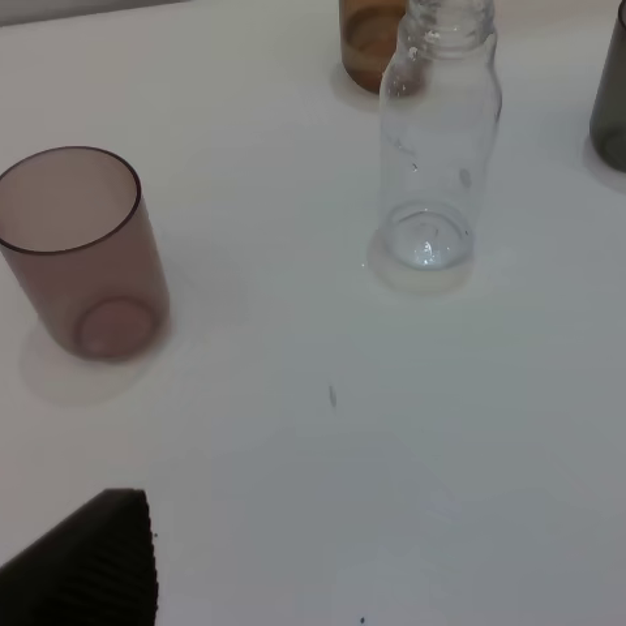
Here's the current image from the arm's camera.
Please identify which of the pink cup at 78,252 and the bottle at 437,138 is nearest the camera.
The closer one is the pink cup.
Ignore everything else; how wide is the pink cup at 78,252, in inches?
Maybe 2.6 in.
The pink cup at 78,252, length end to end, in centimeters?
I'd say 11.2 cm.
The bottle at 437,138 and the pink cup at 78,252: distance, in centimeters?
Roughly 18.0 cm.
